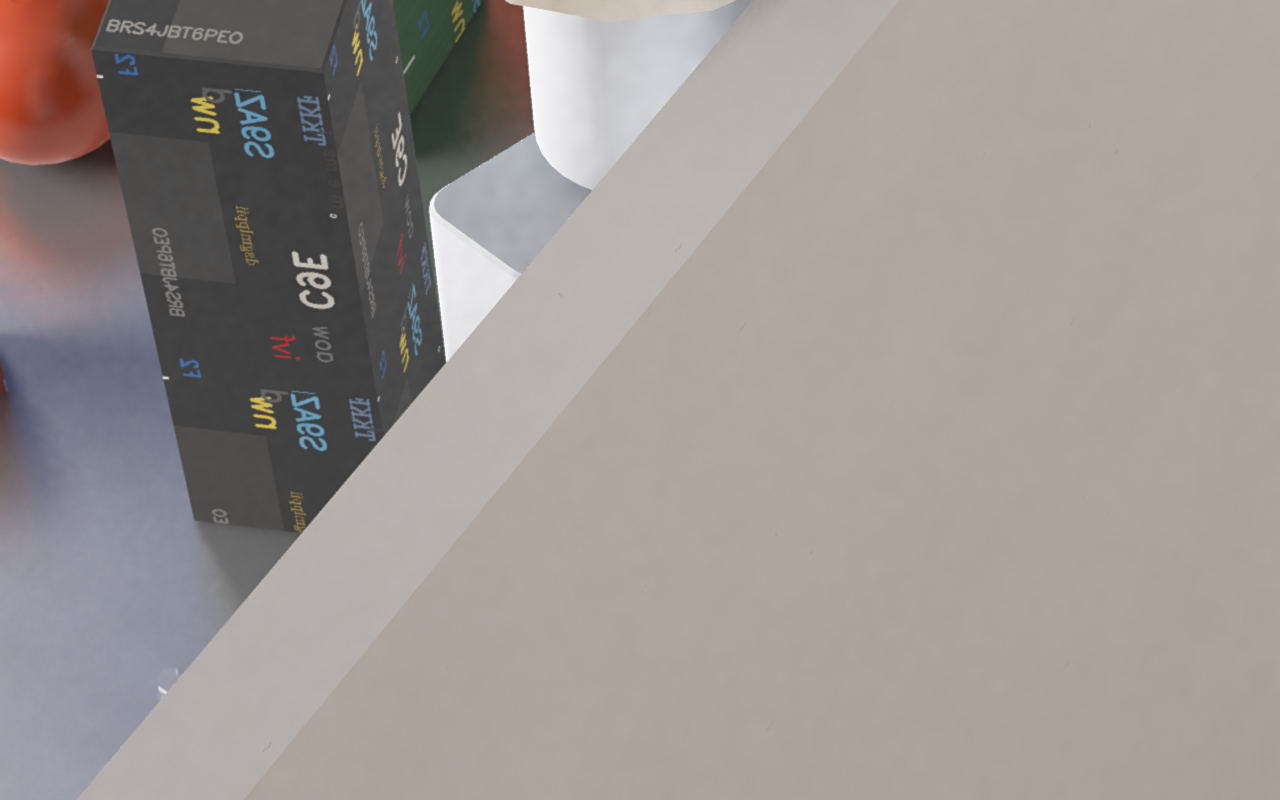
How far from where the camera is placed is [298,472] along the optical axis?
55.20 inches

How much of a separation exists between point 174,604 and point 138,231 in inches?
5.43

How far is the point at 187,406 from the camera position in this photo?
1388 mm

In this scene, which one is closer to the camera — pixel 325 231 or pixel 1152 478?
pixel 1152 478

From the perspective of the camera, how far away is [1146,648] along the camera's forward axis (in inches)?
38.86

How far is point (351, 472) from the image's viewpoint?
1397 mm

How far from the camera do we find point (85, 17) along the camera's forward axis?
1.49 meters

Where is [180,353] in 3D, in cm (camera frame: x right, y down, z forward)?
(-13.5, -1.4, 136.8)

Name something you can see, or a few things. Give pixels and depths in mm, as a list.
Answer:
- box (272, 238): 1319 mm

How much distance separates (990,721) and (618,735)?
181mm

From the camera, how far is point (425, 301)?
1.42 m

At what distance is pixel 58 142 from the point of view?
1501mm

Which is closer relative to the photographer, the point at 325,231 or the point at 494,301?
the point at 494,301

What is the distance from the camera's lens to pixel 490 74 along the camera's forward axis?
1.55 metres

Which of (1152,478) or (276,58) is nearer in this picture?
(1152,478)

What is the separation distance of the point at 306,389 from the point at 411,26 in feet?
0.62

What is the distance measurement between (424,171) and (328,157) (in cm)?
23.3

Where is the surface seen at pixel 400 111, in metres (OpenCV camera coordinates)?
(-0.070, -0.084, 1.356)
